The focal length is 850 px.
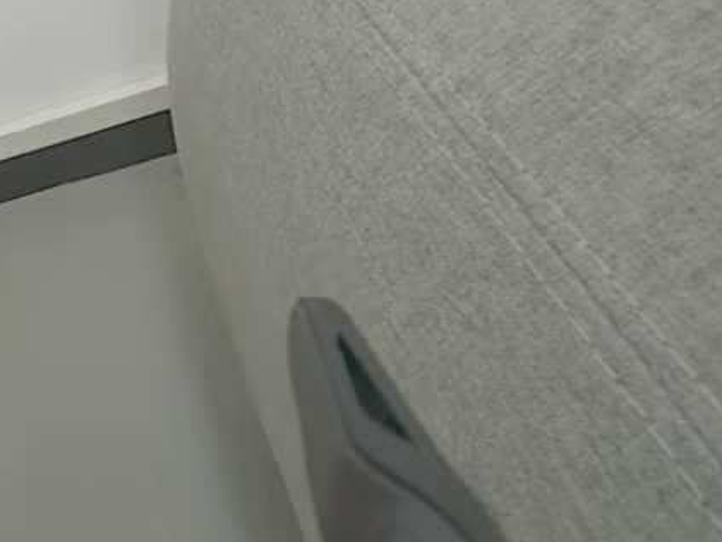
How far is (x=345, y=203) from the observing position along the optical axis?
19.5 centimetres

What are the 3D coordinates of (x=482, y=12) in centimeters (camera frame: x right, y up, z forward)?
(2.4, 5.3, 18.4)

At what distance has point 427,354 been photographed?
167 mm

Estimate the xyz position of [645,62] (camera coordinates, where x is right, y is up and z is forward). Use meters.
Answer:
(0.047, 0.036, 0.160)

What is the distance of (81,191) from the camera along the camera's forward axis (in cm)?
66.0

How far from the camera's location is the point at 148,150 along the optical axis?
2.166ft

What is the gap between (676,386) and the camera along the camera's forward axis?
0.437 ft

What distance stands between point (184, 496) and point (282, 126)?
0.317m

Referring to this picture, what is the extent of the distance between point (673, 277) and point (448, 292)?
3.9cm

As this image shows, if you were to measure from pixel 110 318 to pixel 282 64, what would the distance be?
0.387m

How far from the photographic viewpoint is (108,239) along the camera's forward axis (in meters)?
0.624

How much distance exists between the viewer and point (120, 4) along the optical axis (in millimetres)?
578

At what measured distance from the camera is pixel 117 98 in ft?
2.037

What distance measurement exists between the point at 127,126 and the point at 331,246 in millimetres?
486

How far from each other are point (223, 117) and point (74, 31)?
37.8 centimetres

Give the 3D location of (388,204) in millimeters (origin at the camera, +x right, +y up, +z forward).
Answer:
(5, 14, 183)

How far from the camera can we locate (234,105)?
25.0 centimetres
